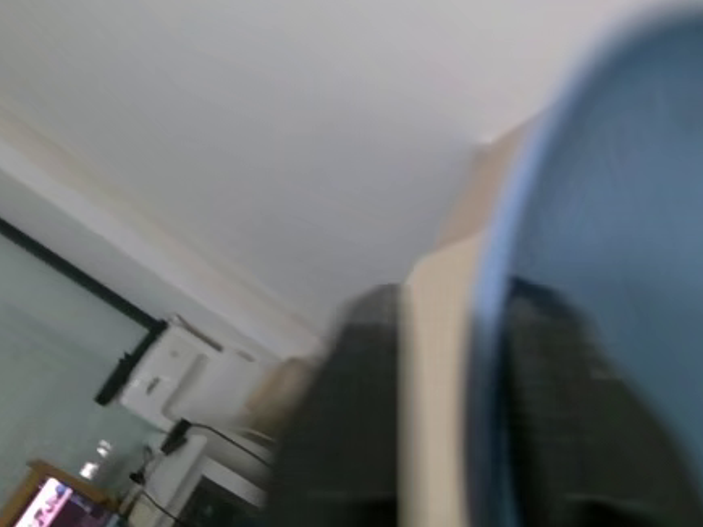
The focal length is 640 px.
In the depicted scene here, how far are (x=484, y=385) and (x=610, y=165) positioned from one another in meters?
0.068

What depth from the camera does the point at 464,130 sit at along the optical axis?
90.0cm

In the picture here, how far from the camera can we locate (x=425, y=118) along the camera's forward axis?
91.3cm

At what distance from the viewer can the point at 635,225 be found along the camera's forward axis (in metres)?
0.129

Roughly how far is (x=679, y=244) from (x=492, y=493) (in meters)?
0.088

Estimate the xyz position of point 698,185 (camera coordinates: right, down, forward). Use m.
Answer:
(0.078, -0.018, 0.138)

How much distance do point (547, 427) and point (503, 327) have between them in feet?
0.053

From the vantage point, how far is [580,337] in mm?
78

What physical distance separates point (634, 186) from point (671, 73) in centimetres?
2.7

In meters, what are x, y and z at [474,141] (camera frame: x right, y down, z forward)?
(0.177, -0.175, 0.909)

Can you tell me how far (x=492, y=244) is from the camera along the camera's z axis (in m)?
0.090

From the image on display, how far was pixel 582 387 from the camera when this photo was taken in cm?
7.0

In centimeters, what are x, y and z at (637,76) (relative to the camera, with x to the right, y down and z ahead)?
(5.8, -3.8, 12.6)

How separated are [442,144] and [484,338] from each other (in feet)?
2.928

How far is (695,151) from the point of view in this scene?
13.7cm

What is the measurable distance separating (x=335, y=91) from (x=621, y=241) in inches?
33.65

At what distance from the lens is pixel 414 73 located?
2.812 feet

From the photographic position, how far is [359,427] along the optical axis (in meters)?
0.066
